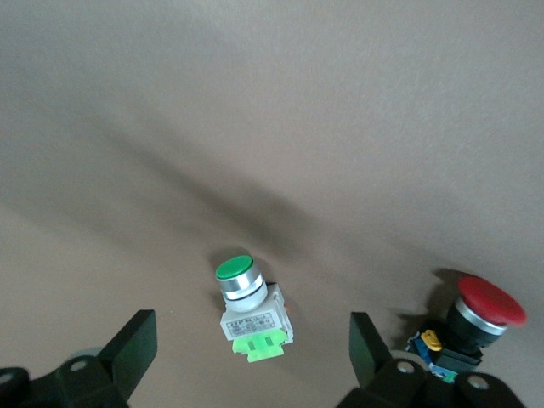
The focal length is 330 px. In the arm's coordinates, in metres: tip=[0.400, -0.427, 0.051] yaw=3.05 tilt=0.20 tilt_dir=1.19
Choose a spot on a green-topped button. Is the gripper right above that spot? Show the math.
Green-topped button: pixel (235, 267)
Going straight down, the gripper lands at: (260, 295)
Gap right in the picture ≈ -0.015 m
Gap up in the picture ≈ 0.016 m
Picture right, in the arm's axes = (cos(yaw), sin(yaw)) = (cos(3.05), sin(3.05)) = (-0.996, 0.091)
Picture up, in the arm's axes = (-sin(yaw), cos(yaw)) = (-0.091, -0.996)
Move = gap right * picture right + gap up * picture up = -0.015 * (-0.996, 0.091) + 0.016 * (-0.091, -0.996) = (0.013, -0.017) m
Target = tip + move = (0.400, -0.427) + (0.013, -0.017) = (0.413, -0.444) m
Distance to move = sqrt(0.013^2 + (-0.017)^2) = 0.021 m
Lined up (within 0.02 m)? 0.021 >= 0.02, so no
